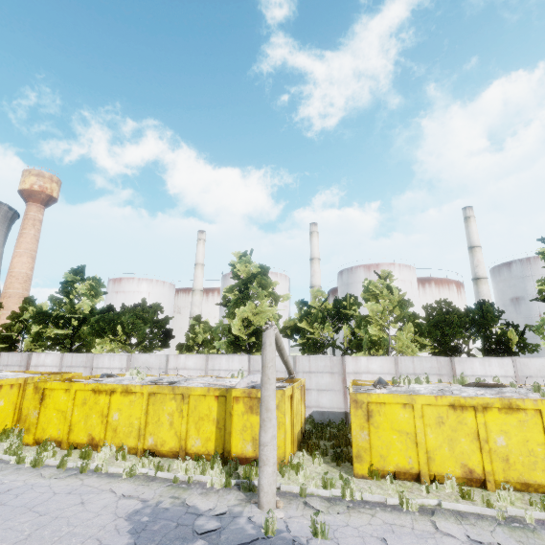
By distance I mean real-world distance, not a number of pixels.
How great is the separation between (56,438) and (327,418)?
42.3 feet

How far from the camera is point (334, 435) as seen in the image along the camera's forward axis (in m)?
14.5

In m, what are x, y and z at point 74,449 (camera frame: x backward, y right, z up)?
(-13.09, -8.29, -7.45)

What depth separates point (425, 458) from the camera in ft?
32.5

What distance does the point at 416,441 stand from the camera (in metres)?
10.1

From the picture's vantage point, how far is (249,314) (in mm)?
19987

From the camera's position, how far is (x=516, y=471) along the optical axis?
9.29 m

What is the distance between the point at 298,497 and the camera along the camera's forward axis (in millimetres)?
8935

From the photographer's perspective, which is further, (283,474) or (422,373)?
(422,373)

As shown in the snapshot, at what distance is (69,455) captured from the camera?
12270 mm

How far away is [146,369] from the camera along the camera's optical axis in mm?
21056

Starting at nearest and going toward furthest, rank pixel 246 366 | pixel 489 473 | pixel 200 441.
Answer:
1. pixel 489 473
2. pixel 200 441
3. pixel 246 366

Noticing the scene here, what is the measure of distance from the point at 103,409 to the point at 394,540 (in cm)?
1155

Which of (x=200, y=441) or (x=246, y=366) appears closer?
(x=200, y=441)

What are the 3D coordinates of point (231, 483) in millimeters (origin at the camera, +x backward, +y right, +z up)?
(-9544, -1256, -6477)

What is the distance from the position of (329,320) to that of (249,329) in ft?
25.4

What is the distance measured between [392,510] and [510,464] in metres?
4.27

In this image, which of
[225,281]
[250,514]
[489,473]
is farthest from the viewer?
[225,281]

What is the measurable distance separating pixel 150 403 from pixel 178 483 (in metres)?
3.66

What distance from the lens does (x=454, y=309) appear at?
2243cm

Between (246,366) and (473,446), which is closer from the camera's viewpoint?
(473,446)

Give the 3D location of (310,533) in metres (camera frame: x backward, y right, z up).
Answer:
(-7.12, 0.88, -5.99)

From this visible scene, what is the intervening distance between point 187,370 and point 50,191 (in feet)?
234
